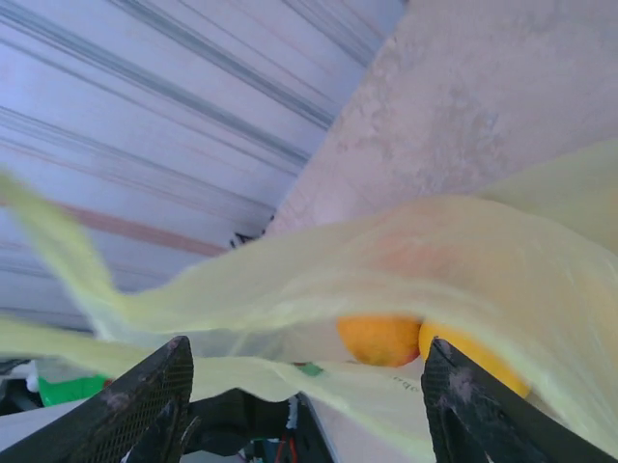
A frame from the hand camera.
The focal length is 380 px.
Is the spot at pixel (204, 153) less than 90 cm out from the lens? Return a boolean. True
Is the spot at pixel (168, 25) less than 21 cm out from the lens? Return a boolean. False
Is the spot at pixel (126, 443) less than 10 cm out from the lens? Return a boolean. True
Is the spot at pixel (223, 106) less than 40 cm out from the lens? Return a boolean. False
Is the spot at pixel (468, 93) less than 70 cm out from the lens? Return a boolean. True
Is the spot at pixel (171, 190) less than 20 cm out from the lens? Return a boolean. False
